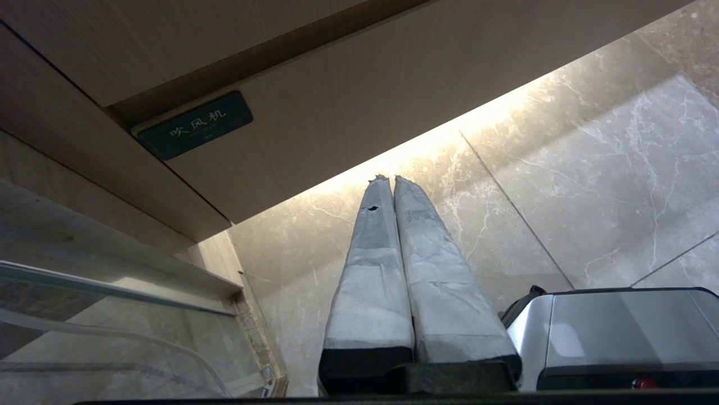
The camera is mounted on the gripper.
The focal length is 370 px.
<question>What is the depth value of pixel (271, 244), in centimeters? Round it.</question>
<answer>The camera is 77 cm from pixel (271, 244).</answer>
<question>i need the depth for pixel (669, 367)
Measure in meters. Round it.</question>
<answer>Looks like 0.46 m.</answer>
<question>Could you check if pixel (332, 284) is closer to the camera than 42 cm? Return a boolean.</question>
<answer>false</answer>
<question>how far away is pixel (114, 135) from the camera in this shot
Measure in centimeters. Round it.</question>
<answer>31 cm or so.</answer>
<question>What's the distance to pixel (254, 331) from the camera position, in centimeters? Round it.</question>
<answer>About 66 cm from the camera.</answer>
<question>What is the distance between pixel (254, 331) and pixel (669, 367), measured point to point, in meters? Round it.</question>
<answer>Estimated: 0.62 m.</answer>
